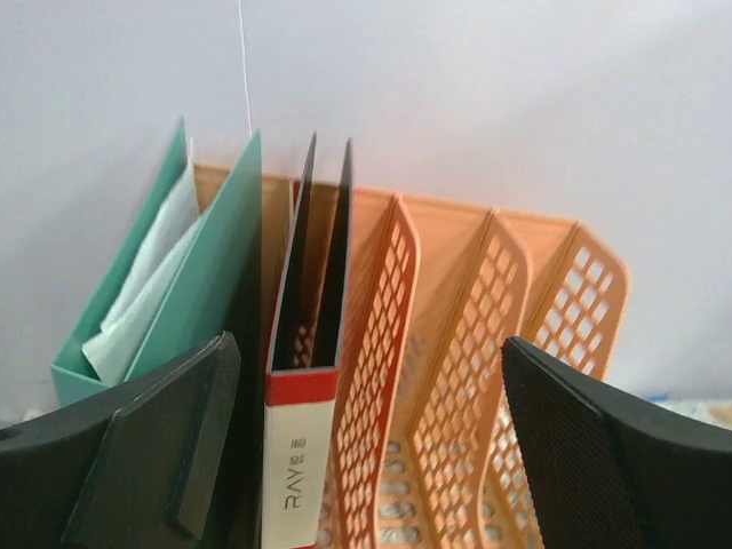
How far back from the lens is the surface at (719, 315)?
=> 60.4 centimeters
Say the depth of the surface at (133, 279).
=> 23.5 centimeters
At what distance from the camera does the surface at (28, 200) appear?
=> 35.0 centimeters
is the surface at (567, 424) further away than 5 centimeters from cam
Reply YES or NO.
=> YES
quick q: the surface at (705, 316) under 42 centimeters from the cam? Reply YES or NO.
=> NO
